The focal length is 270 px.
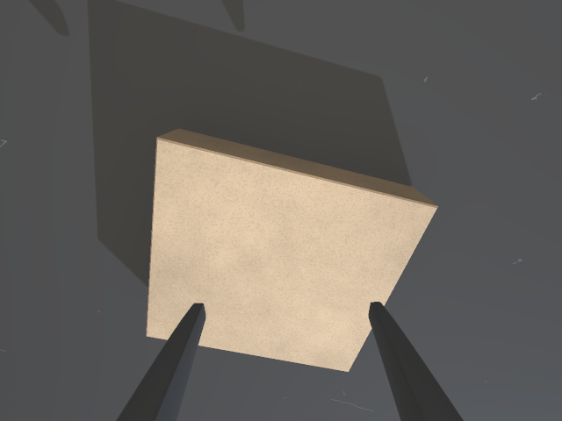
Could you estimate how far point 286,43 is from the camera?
123 millimetres

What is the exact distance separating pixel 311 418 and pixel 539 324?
200 millimetres

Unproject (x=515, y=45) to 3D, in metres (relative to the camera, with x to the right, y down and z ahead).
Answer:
(0.107, -0.075, 0.122)

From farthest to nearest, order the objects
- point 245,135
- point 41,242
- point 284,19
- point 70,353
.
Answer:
point 70,353
point 41,242
point 245,135
point 284,19

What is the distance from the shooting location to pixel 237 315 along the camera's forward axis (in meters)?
0.15

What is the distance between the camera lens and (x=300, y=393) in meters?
0.23

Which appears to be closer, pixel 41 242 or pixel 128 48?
pixel 128 48

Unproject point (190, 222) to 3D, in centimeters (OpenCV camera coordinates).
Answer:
(-4.4, 0.6, 13.0)

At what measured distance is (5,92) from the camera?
0.435 ft

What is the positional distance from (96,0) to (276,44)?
80 millimetres

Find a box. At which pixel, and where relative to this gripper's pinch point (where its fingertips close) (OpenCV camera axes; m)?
(274, 248), offset (-0.006, -0.023, 0.020)

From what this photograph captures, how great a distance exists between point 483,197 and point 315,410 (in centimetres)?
22.2

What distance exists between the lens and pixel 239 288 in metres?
0.15

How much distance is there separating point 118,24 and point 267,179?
0.10 metres

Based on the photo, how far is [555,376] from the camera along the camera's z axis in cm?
21.8

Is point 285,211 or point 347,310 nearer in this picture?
point 285,211

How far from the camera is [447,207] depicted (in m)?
0.16

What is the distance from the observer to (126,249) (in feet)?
0.56
